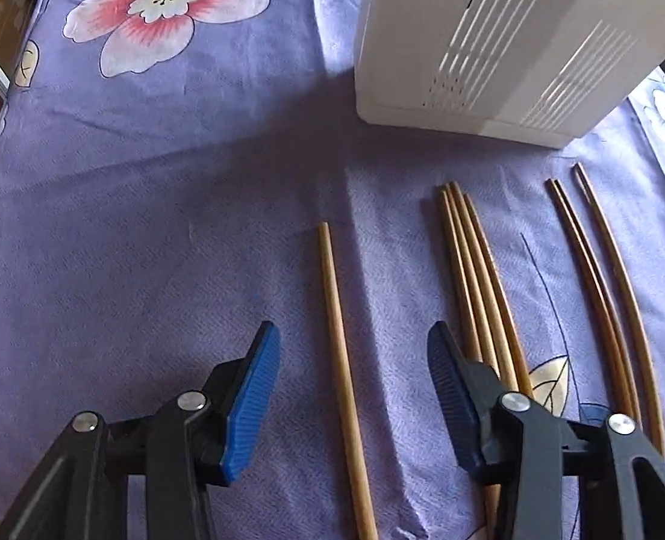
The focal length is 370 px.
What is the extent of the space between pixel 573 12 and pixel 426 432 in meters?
0.171

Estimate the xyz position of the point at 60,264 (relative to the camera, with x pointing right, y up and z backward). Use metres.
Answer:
(-0.129, 0.000, -0.141)

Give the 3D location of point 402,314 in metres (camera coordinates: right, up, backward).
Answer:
(0.028, -0.018, -0.149)

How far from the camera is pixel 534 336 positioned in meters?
0.150

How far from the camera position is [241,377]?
9.2 centimetres

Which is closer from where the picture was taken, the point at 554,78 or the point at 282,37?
the point at 554,78

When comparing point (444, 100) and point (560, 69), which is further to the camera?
point (444, 100)

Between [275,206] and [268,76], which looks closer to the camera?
[275,206]

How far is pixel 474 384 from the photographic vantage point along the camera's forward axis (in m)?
0.084

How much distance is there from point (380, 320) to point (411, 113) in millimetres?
97

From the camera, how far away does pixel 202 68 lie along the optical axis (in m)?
0.177

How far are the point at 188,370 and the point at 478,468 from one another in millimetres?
112

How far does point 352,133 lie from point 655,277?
20.4 centimetres

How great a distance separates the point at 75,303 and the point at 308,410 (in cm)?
11.2

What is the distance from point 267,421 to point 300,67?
0.175 metres

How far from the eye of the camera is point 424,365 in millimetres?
145

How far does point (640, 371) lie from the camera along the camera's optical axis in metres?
0.148

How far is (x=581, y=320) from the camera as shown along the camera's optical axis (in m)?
0.154

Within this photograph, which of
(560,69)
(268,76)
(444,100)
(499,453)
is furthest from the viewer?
(268,76)

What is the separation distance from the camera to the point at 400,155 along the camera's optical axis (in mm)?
169

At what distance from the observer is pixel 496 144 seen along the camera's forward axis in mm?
176

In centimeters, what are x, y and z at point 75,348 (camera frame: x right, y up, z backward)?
(-11.3, -3.7, -13.2)

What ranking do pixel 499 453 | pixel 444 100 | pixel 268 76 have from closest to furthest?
pixel 499 453, pixel 444 100, pixel 268 76
